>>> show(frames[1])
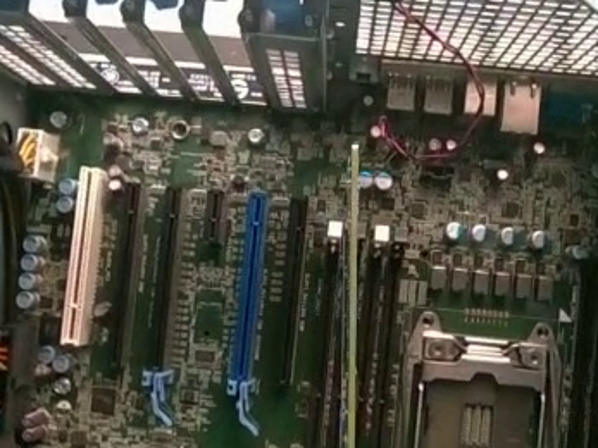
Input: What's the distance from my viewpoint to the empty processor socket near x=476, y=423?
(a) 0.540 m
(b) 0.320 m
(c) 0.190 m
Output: b
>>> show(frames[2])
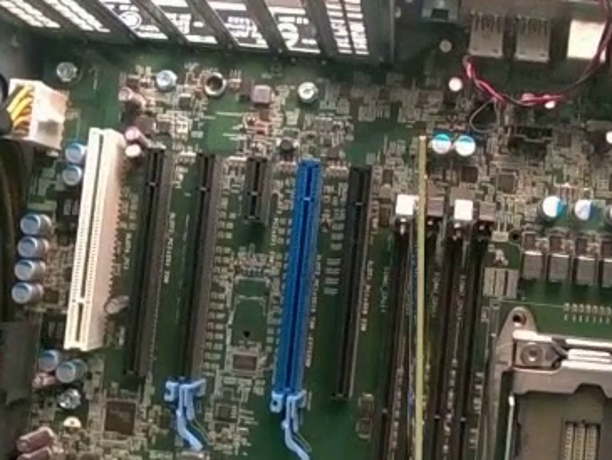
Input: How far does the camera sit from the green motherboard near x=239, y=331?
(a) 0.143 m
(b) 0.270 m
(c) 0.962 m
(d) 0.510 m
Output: b
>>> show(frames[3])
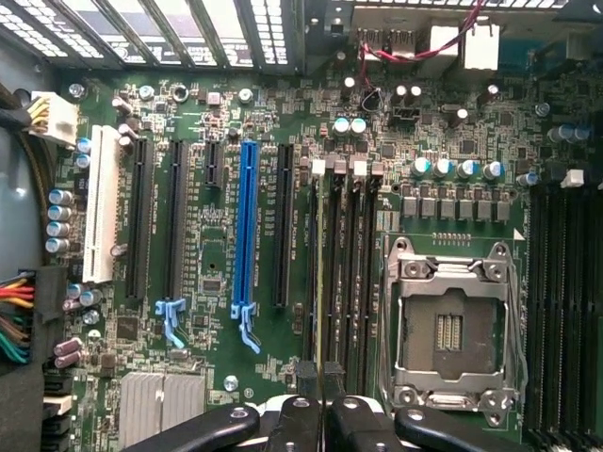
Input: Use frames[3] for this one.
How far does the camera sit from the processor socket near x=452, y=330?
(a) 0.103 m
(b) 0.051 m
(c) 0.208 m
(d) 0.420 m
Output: c
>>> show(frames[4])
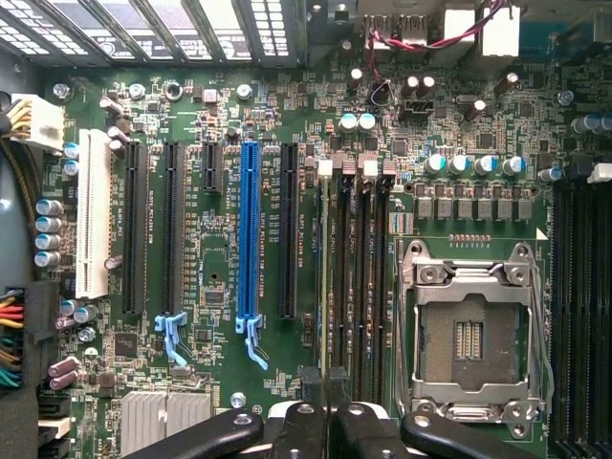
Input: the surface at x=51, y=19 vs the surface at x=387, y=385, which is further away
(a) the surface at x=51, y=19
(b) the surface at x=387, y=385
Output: b
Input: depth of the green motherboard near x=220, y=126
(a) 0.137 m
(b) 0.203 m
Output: b
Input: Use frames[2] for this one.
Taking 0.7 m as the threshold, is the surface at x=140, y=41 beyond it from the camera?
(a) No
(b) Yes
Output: a
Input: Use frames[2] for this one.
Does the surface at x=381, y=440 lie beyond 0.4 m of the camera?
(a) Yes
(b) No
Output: b
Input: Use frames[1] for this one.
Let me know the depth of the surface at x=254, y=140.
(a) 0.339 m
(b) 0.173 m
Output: a
